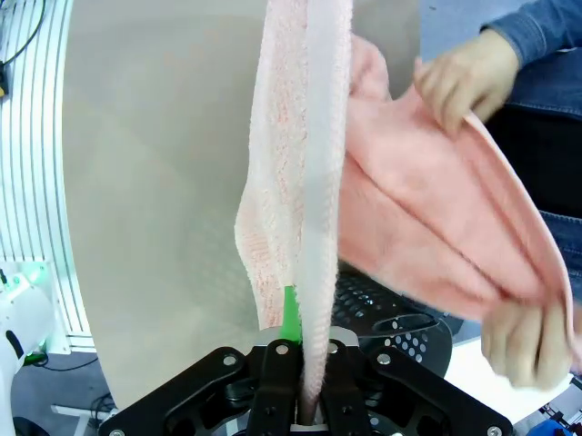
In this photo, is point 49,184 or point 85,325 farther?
point 85,325

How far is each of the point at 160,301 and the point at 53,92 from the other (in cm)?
47.1

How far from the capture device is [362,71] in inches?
17.47

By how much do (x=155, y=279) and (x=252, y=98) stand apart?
1.066 ft

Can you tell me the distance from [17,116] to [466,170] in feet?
2.632

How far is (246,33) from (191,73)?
0.104 m

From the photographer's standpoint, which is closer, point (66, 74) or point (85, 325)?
point (66, 74)

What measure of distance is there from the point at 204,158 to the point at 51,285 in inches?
18.79

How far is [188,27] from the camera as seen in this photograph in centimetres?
41.7

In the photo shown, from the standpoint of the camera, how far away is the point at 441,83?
1.024 feet

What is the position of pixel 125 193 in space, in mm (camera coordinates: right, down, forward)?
(-254, -46, 459)

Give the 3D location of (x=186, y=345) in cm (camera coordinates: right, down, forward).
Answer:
(-18.9, 21.8, 54.3)

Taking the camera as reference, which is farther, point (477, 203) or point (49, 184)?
point (49, 184)

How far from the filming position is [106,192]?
1.480ft

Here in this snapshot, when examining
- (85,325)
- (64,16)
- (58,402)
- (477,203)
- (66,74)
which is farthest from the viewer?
(58,402)

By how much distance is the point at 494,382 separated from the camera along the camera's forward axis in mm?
809

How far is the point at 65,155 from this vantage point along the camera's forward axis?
16.55 inches

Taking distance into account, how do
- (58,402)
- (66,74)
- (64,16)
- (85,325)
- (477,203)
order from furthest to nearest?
1. (58,402)
2. (85,325)
3. (64,16)
4. (66,74)
5. (477,203)

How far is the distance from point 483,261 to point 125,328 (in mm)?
556

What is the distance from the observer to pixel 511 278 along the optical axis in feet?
0.958

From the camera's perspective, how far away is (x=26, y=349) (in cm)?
46.4

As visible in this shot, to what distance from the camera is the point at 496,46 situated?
290 mm

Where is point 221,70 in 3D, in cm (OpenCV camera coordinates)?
(-10.5, -22.9, 44.5)
